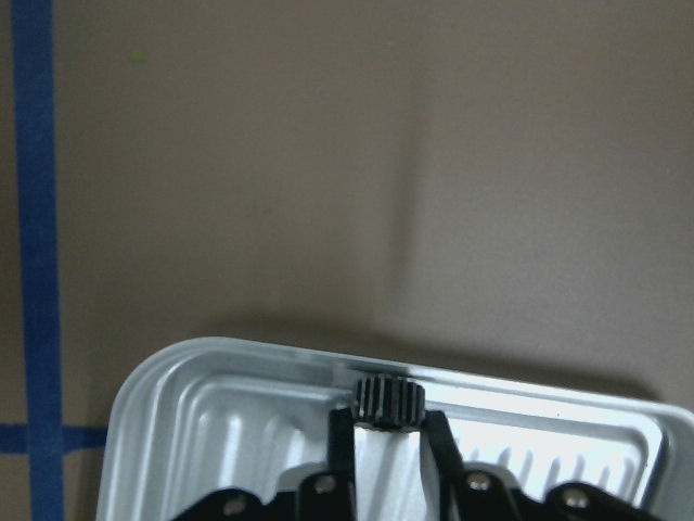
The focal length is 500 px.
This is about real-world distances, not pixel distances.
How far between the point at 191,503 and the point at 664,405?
161 mm

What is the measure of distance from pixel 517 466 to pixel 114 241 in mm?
151

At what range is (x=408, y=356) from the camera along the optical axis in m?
0.17

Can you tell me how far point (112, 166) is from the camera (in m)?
0.14

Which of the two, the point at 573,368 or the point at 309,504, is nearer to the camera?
the point at 309,504

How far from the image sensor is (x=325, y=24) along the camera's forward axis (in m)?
0.14

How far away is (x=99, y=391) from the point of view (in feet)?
0.50

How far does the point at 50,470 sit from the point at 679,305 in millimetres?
214

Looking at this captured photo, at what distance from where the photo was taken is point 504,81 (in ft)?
0.50

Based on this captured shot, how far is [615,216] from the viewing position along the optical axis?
166mm

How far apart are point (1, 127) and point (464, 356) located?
0.499 feet

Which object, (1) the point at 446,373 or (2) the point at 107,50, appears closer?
(2) the point at 107,50

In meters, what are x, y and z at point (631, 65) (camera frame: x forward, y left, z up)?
(0.157, -0.089, 0.061)

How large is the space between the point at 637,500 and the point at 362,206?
0.15 meters

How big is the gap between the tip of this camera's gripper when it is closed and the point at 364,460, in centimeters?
1.2

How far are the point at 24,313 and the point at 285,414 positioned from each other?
82mm

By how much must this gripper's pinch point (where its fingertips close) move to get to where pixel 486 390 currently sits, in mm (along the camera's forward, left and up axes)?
(7, -34, 15)

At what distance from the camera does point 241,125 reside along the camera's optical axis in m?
0.14

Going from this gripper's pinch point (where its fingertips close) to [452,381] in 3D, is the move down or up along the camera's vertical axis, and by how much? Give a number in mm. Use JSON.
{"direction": "up", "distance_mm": 19}

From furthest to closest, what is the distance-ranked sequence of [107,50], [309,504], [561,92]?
1. [561,92]
2. [107,50]
3. [309,504]

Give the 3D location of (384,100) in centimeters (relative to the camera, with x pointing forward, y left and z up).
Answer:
(14.9, -1.0, 4.7)

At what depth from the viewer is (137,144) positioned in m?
0.14

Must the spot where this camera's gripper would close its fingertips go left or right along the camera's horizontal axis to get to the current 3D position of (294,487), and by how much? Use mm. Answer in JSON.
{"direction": "left", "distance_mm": 25}

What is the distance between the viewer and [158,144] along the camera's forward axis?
0.466ft

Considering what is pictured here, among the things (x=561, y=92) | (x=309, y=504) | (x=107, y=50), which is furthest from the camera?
(x=561, y=92)

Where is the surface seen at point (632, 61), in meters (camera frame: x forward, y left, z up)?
(0.157, -0.089, 0.062)

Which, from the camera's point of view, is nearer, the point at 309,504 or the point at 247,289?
the point at 309,504
